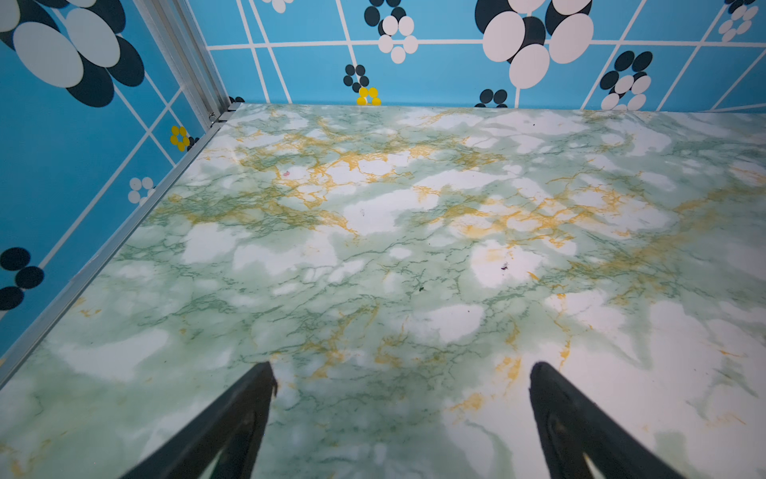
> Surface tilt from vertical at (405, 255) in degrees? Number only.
90
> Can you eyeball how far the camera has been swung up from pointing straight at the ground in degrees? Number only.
39
